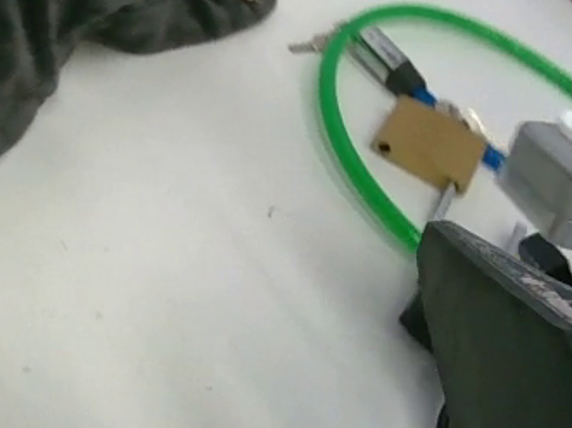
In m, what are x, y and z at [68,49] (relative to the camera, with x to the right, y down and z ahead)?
(-0.128, -0.097, 0.422)

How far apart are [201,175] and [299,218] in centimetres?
6.3

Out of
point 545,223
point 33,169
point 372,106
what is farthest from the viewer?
point 372,106

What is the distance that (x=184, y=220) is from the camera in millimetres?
410

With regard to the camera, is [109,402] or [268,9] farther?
[268,9]

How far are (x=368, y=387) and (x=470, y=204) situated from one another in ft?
0.548

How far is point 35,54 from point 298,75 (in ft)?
0.680

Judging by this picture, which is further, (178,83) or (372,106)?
(372,106)

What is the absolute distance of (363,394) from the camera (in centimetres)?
37.9

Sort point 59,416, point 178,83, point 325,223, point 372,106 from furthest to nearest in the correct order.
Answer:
1. point 372,106
2. point 178,83
3. point 325,223
4. point 59,416

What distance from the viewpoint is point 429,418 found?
0.384 m

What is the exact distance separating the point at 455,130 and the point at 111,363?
28.5cm

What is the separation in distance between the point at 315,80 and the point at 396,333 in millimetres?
202

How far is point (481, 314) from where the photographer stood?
121mm

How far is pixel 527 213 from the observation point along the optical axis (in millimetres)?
241

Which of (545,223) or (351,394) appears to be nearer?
(545,223)

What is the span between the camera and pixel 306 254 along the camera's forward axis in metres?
0.424

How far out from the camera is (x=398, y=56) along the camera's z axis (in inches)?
21.25

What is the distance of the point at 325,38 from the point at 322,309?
24.1 cm

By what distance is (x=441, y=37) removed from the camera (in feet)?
2.039

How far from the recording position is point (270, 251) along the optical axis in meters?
0.417

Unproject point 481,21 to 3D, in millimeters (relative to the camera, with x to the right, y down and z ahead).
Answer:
(170, -170, 661)

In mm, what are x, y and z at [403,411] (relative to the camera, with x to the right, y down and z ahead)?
(56, 96, 382)
